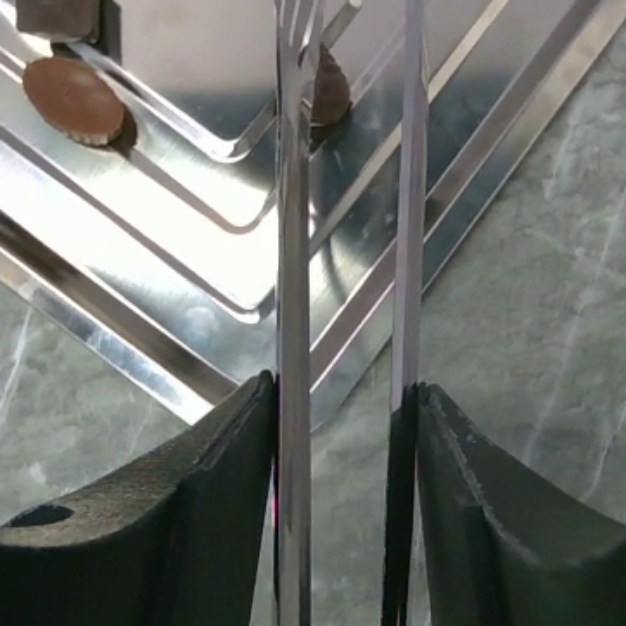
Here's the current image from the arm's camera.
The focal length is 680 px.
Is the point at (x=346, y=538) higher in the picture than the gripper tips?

No.

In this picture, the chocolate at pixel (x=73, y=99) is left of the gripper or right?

Left.

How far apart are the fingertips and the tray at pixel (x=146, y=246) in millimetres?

141 mm.

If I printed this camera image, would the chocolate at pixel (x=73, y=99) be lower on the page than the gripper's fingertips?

No.

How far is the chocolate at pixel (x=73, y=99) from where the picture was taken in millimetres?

239 mm.

